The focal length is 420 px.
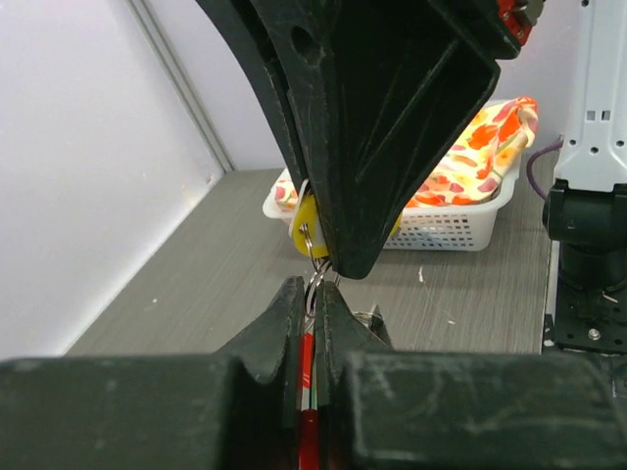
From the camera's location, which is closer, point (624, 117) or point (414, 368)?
point (414, 368)

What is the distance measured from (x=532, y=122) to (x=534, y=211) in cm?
13.3

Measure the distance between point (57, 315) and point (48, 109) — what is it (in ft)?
1.159

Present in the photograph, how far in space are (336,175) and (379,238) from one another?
0.107 feet

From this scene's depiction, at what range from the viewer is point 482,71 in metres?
0.123

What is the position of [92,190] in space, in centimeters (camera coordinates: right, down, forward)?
(-40.8, -8.2, 78.0)

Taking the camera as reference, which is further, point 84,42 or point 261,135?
point 261,135

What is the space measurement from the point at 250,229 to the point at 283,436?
75.5 centimetres

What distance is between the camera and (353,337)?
3.53 inches

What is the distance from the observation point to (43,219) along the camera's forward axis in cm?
71.0

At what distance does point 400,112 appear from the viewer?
0.400 ft

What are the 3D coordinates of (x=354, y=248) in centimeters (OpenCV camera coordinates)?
(1.3, 0.4, 13.5)

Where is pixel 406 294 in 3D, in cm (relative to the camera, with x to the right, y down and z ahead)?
(12.2, 7.8, 55.7)

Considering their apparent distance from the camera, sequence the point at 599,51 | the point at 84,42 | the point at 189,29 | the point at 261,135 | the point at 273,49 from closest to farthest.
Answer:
the point at 273,49 → the point at 599,51 → the point at 84,42 → the point at 189,29 → the point at 261,135

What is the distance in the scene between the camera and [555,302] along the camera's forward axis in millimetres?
472

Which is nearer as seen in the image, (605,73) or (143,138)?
(605,73)

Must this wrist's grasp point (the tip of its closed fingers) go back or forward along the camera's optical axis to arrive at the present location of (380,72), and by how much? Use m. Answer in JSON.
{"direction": "back", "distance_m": 0.034}

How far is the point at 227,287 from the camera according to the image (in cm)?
69.5

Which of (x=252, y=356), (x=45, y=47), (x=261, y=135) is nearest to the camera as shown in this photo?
(x=252, y=356)

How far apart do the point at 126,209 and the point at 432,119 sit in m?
0.816

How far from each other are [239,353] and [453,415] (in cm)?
5.3

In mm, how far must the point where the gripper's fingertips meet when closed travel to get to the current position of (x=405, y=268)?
462

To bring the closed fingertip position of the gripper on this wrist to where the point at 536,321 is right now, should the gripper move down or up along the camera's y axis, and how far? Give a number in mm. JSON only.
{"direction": "down", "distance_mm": 77}

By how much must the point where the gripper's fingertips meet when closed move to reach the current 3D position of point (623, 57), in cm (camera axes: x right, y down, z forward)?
(23.5, -15.3, 16.6)

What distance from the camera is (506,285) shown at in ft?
1.681

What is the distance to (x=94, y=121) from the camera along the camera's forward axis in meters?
0.779

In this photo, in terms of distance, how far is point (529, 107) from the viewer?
51.6 cm
